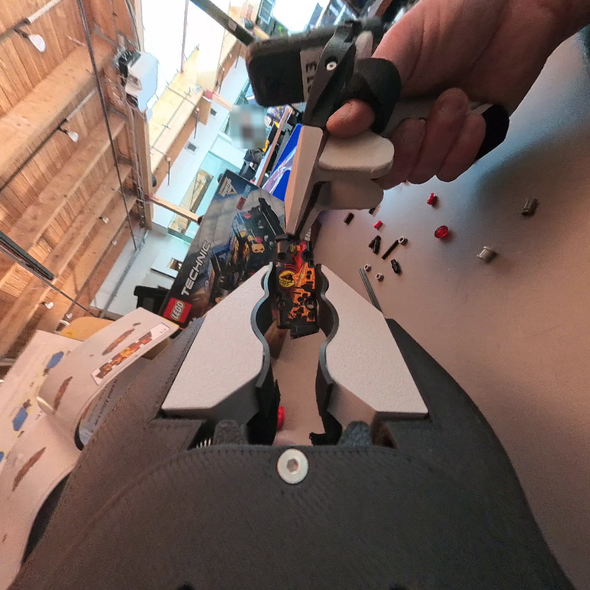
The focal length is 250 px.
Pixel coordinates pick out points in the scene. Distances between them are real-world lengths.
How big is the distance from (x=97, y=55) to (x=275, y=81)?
5.188m

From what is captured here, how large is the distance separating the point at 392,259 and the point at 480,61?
0.143 m

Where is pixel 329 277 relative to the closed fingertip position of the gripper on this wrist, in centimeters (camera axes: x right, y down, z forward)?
(1.7, 0.7, -3.2)

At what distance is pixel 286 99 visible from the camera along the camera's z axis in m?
0.225

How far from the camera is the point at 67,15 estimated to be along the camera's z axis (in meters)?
3.021

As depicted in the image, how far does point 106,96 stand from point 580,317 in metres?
5.881

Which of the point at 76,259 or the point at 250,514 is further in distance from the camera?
the point at 76,259

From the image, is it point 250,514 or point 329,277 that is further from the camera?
point 329,277

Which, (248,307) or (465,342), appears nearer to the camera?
(248,307)

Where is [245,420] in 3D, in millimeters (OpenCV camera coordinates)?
(-14, 37, 72)

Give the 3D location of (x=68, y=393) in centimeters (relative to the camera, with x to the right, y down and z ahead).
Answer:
(-24.8, 10.7, 27.0)

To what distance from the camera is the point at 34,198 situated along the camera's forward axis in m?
3.488

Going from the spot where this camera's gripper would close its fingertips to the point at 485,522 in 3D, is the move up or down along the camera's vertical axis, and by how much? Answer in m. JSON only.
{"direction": "down", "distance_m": 0.054}

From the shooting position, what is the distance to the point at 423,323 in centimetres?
19.0

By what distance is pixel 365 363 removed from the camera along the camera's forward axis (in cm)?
7.6

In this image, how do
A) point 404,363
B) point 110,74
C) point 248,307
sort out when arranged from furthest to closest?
1. point 110,74
2. point 248,307
3. point 404,363

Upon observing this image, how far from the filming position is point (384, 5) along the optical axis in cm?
100.4

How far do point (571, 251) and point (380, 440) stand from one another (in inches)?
5.95

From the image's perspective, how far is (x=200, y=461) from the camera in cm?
5.0

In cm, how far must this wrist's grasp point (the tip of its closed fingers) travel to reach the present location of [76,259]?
656.8

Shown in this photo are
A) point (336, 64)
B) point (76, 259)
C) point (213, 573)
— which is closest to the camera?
point (213, 573)

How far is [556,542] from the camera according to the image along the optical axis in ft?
0.322

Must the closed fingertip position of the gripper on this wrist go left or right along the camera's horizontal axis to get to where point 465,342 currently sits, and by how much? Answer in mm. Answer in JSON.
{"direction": "right", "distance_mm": 108}

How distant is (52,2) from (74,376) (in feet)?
15.652

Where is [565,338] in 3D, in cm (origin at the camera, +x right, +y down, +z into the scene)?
(12.9, 2.1, 11.8)

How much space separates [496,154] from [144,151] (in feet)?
20.343

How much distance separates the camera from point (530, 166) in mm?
165
